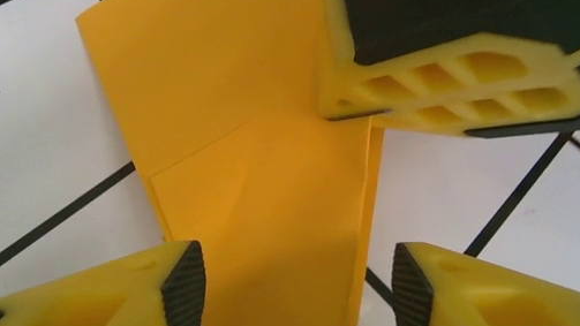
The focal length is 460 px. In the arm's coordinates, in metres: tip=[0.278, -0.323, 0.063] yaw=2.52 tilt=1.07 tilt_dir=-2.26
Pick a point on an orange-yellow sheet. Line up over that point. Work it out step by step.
Orange-yellow sheet: pixel (200, 48)
Where the gripper would land: (278, 308)
Error right in the image ≈ -0.034 m
Error up in the image ≈ 0.095 m
Image right, in the arm's axes = (cos(yaw), sin(yaw)) = (cos(2.52), sin(2.52)) = (-0.813, 0.582)
Image up, in the arm's axes = (-sin(yaw), cos(yaw)) = (-0.582, -0.813)
Move = error right × image right + error up × image up = -0.034 × (-0.813, 0.582) + 0.095 × (-0.582, -0.813) = (-0.028, -0.097) m
Goal = tip + move = (0.278, -0.323) + (-0.028, -0.097) = (0.250, -0.420) m
Length of the move = √((-0.028)² + (-0.097)²) = 0.101 m
Lined up already (within 0.02 m)? 0.101 ≥ 0.02, so no
